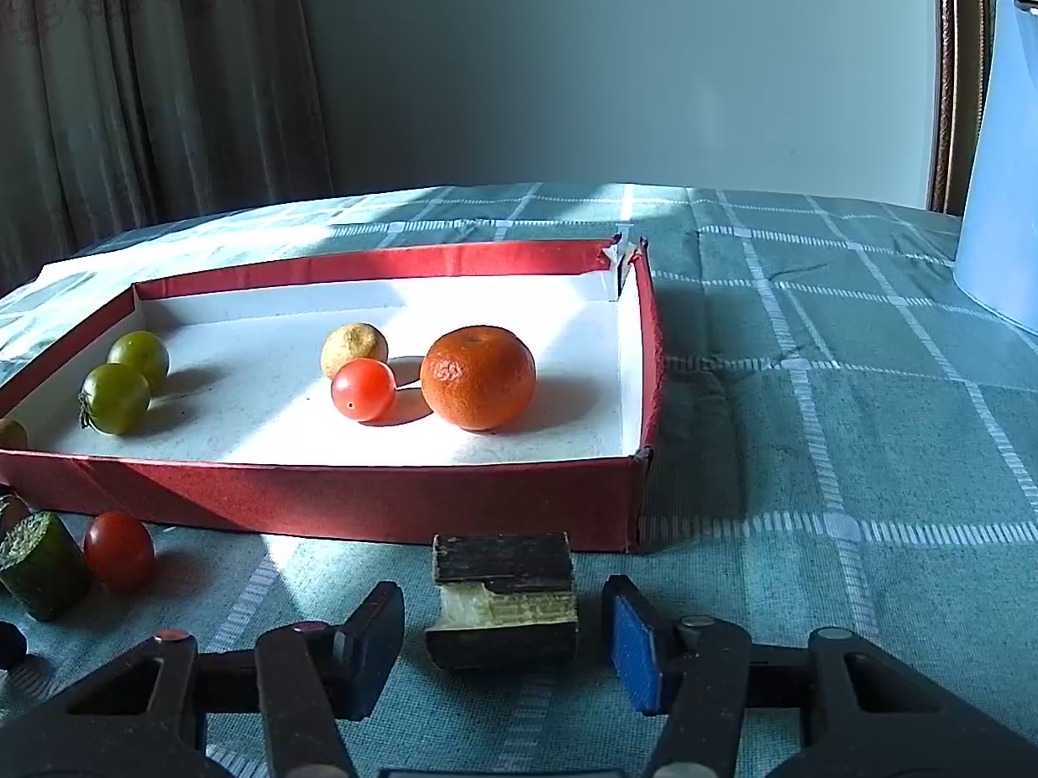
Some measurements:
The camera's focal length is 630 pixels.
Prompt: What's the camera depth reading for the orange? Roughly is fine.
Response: roughly 228 mm

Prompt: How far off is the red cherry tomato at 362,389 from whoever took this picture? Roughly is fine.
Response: roughly 243 mm

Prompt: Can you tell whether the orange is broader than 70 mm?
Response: no

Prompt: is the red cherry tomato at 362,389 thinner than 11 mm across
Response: no

